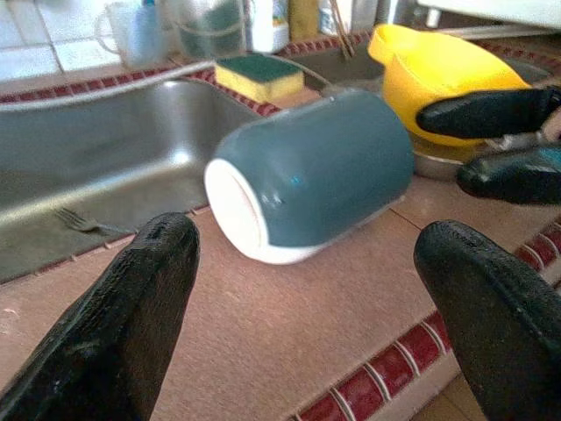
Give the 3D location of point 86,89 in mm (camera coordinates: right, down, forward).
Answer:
(-255, -152, 455)

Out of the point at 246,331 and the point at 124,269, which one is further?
the point at 246,331

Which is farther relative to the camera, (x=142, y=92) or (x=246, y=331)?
(x=142, y=92)

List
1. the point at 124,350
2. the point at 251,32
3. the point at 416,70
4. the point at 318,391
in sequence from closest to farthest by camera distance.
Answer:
the point at 124,350
the point at 318,391
the point at 416,70
the point at 251,32

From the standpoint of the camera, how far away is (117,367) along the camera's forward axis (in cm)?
5.9

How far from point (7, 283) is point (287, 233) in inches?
6.33

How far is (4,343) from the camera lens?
0.168m

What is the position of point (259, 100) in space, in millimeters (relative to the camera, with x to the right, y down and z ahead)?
(-28, -123, 404)

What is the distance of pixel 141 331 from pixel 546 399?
0.236ft

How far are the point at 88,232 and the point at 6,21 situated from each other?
0.278 meters

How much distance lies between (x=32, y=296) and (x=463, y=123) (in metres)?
0.269

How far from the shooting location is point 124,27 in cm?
46.6

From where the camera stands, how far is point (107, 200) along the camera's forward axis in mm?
513

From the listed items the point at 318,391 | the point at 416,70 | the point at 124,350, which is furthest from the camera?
the point at 416,70

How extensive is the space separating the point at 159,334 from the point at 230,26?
19.65 inches

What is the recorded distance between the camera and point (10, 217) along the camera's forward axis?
1.504 ft

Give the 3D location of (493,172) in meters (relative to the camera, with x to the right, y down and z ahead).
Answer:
(0.091, -0.015, 0.153)

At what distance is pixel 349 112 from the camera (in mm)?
191

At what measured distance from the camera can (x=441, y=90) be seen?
9.55 inches

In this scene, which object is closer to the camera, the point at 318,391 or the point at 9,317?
the point at 318,391

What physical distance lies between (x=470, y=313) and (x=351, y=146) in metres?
0.115

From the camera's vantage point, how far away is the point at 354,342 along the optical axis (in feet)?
0.558

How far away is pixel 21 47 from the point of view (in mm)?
460
